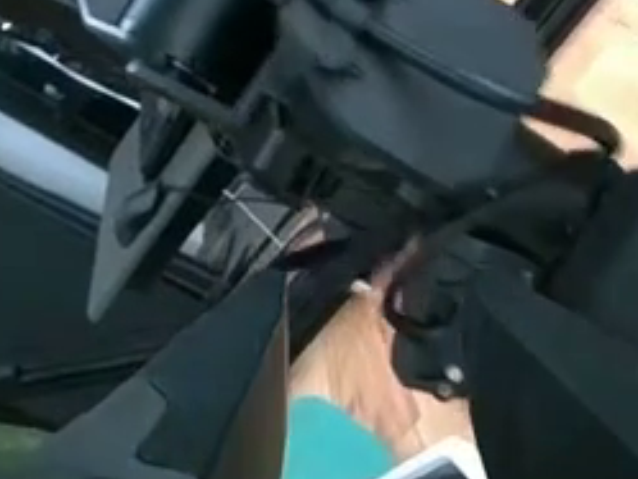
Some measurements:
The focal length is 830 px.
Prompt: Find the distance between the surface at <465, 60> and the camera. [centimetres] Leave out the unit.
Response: 25.5

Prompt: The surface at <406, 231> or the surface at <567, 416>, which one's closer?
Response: surface at <567, 416>

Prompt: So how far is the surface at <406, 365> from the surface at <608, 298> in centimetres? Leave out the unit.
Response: 8.7

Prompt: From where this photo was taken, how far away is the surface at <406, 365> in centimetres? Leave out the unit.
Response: 33.2

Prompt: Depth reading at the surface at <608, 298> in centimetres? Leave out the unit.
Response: 27.8

